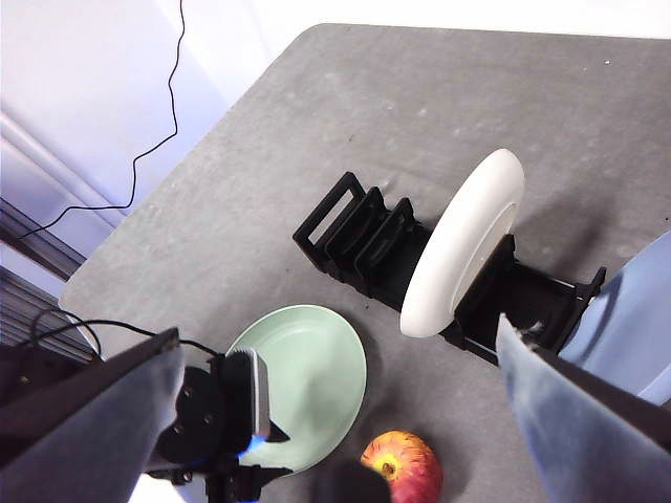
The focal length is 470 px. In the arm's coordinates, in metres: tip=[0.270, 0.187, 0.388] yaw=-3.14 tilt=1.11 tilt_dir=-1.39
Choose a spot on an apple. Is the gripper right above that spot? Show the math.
Apple: at (404, 465)
Where the gripper would land: below the image
Gap right in the image ≈ -0.051 m
Gap up in the image ≈ 0.056 m
Image right, in the arm's axes = (cos(yaw), sin(yaw)) = (cos(-3.14), sin(-3.14)) = (-1.000, -0.002)
Image up, in the arm's axes = (-sin(yaw), cos(yaw)) = (0.002, -1.000)
Move = gap right · image right + gap up · image up = -0.051 · (-1.000, -0.002) + 0.056 · (0.002, -1.000) = (0.051, -0.056) m
New position = tip + move = (0.270, 0.187) + (0.051, -0.056) = (0.321, 0.131) m
Length of the move = √(0.051² + (-0.056)²) = 0.076 m
Lined up (within 0.02 m)? 0.076 ≥ 0.02, so no
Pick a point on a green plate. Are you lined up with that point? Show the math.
Green plate: at (305, 378)
Where the gripper would land: below the image
Gap right in the image ≈ -0.175 m
Gap up in the image ≈ 0.180 m
Image right, in the arm's axes = (cos(yaw), sin(yaw)) = (cos(-3.14), sin(-3.14)) = (-1.000, -0.002)
Image up, in the arm's axes = (-sin(yaw), cos(yaw)) = (0.002, -1.000)
Move = gap right · image right + gap up · image up = -0.175 · (-1.000, -0.002) + 0.180 · (0.002, -1.000) = (0.175, -0.180) m
New position = tip + move = (0.270, 0.187) + (0.175, -0.180) = (0.445, 0.007) m
Length of the move = √(0.175² + (-0.180)²) = 0.251 m
Lined up (within 0.02 m)? 0.251 ≥ 0.02, so no
